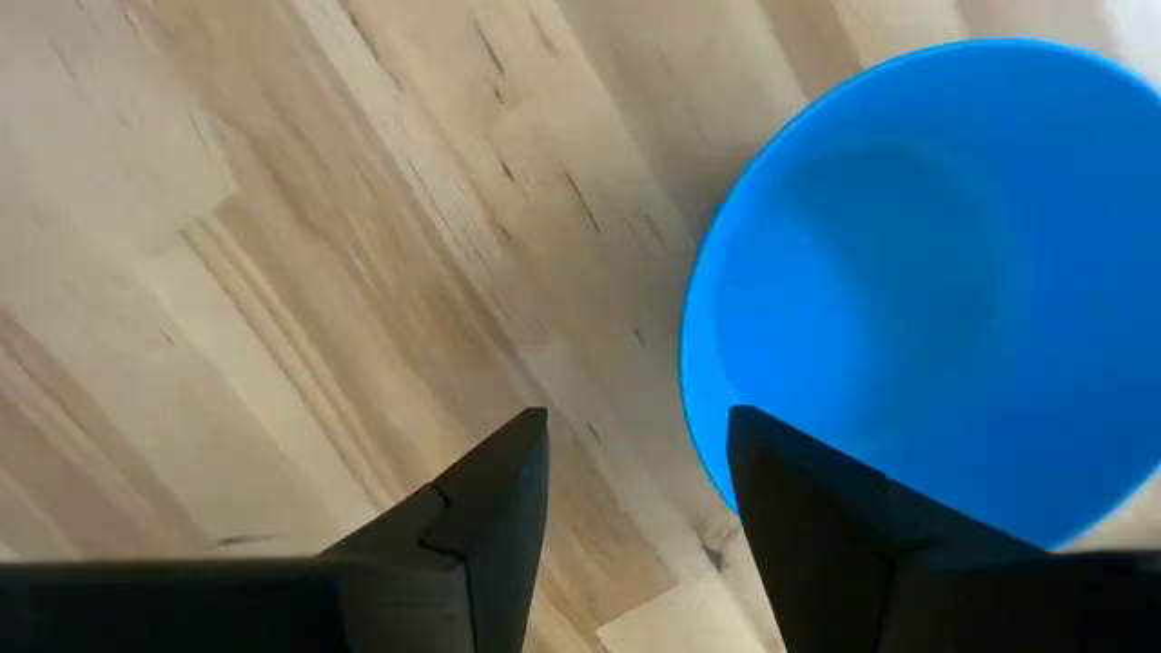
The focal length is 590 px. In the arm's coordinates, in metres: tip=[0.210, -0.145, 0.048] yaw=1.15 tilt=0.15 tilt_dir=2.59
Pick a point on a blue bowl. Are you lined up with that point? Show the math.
Blue bowl: at (926, 272)
Going straight down, the gripper lands at: (623, 345)
Offset right in the image ≈ 0.087 m
Offset up in the image ≈ 0.021 m
Image right, in the arm's axes = (cos(yaw), sin(yaw)) = (cos(1.15), sin(1.15)) = (0.408, 0.913)
Image up, in the arm's axes = (-sin(yaw), cos(yaw)) = (-0.913, 0.408)
Move = offset right * image right + offset up * image up = 0.087 * (0.408, 0.913) + 0.021 * (-0.913, 0.408) = (0.016, 0.088) m
Goal = tip + move = (0.210, -0.145) + (0.016, 0.088) = (0.226, -0.057) m
Distance to move = sqrt(0.016^2 + 0.088^2) = 0.089 m
Lined up (within 0.02 m)? 0.089 >= 0.02, so no
